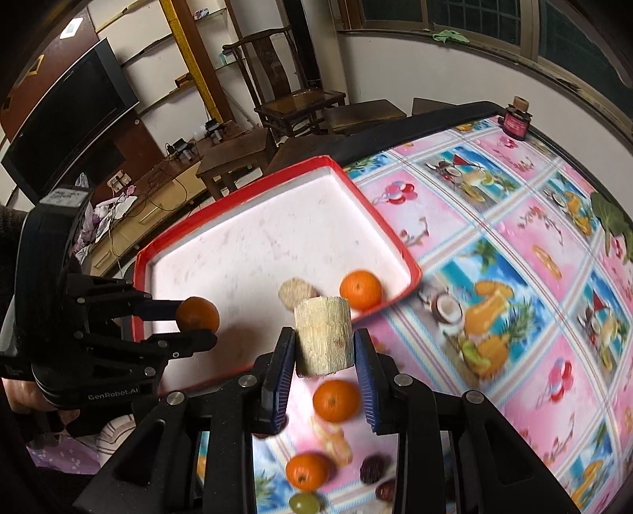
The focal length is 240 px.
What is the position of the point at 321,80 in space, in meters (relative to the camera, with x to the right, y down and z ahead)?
(-0.014, -1.373, 1.355)

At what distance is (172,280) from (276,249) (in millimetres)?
145

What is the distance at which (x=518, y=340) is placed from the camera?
0.170m

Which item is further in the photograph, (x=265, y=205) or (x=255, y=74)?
(x=255, y=74)

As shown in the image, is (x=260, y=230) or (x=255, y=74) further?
(x=255, y=74)

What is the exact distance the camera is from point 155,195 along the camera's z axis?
1.308 m

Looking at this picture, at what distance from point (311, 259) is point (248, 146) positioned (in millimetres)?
1007

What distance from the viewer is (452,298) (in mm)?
208

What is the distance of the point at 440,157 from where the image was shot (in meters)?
0.311

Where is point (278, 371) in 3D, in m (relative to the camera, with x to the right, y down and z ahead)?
(-0.017, 0.038, 0.085)

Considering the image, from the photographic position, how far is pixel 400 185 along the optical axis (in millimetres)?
292

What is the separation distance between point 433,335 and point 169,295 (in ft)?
0.969

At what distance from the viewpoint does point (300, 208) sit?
28.8cm

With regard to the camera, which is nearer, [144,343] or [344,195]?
[144,343]

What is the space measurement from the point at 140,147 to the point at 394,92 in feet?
6.432

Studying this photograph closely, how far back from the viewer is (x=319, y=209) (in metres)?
0.281

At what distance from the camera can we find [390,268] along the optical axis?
9.15 inches
